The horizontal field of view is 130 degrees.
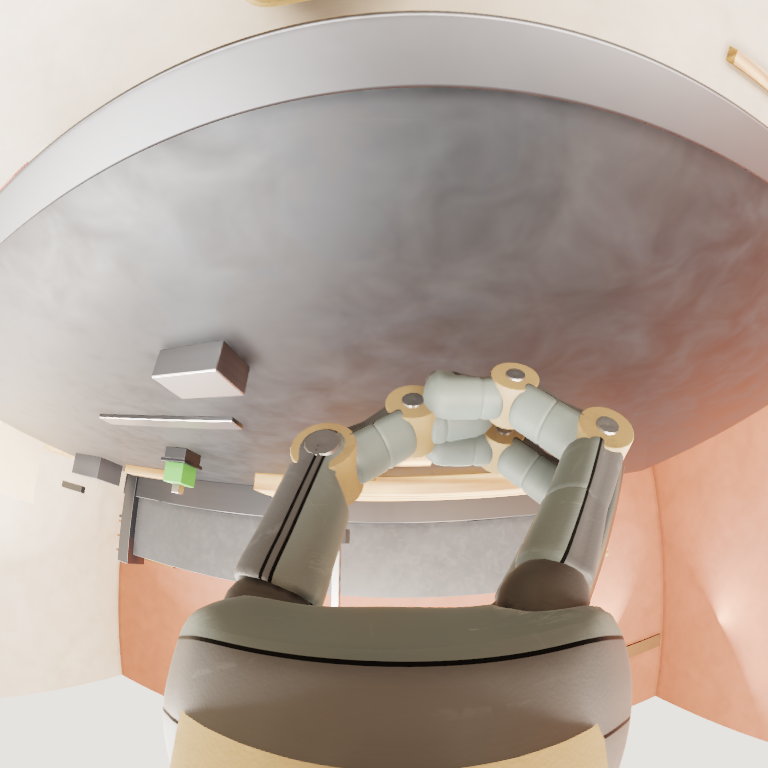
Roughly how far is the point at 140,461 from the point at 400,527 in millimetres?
824

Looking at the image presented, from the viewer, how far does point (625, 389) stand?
34.1 centimetres

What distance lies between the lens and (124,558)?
885 mm

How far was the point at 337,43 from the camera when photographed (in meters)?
0.068

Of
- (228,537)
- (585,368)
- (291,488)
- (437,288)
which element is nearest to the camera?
(291,488)

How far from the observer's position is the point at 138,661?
2.235 metres

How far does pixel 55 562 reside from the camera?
1878 mm

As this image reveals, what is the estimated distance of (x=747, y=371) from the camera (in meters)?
0.286

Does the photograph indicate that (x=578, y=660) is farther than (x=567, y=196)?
No

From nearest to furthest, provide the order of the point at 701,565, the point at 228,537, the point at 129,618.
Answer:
1. the point at 228,537
2. the point at 701,565
3. the point at 129,618

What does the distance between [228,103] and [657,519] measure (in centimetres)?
421.5

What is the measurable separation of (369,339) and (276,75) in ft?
0.659

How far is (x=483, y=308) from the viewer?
0.739 feet

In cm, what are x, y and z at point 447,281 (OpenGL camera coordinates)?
(4.0, 6.4, -20.3)

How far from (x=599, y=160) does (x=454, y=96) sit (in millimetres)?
77

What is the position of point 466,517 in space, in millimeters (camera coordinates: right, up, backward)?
(241, -391, -917)

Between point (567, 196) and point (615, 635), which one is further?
point (567, 196)

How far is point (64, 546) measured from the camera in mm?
2060

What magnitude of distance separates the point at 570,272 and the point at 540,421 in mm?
159

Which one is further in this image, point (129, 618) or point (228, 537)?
point (129, 618)

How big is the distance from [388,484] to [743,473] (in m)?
3.005

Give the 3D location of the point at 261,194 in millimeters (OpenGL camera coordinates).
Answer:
(-61, 95, -143)

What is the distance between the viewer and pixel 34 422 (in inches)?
22.40
